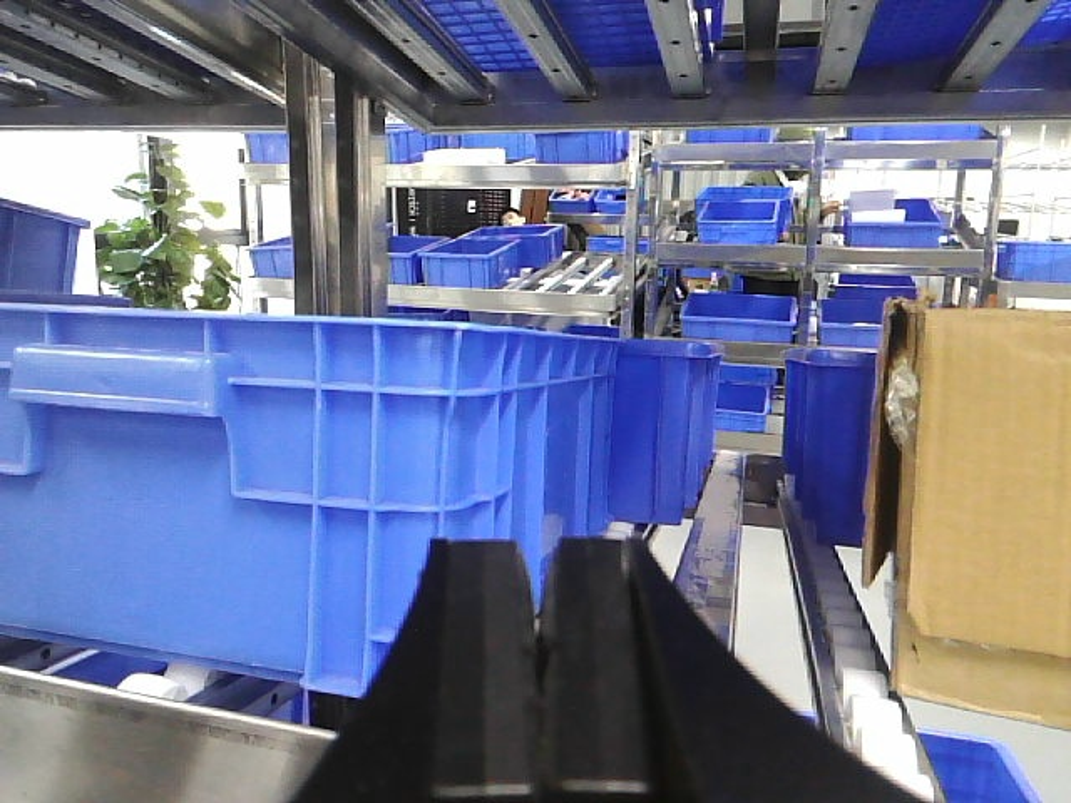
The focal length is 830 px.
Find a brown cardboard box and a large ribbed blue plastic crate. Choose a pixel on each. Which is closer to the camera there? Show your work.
Brown cardboard box: at (979, 487), depth ≈ 39.2 cm
Large ribbed blue plastic crate: at (318, 487), depth ≈ 34.7 cm
Compare the depths: 34.7 < 39.2
Closer: large ribbed blue plastic crate
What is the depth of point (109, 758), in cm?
30.6
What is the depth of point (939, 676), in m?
0.407
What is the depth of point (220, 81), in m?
1.186
